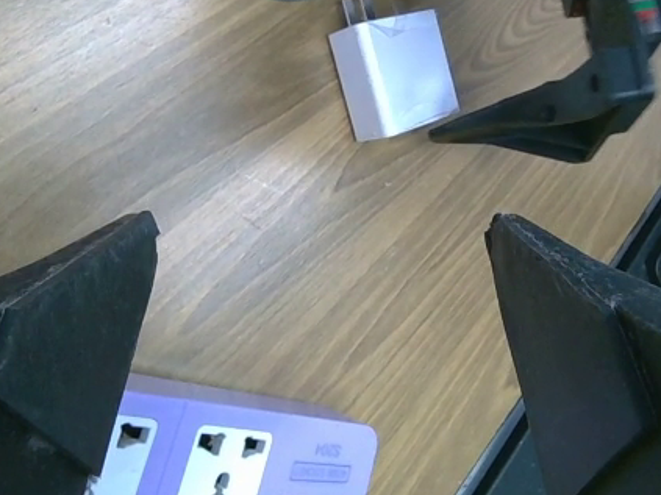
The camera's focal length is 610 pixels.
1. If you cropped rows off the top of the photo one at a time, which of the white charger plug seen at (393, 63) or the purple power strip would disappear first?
The white charger plug.
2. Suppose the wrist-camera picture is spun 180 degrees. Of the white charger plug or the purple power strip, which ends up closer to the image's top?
The purple power strip.
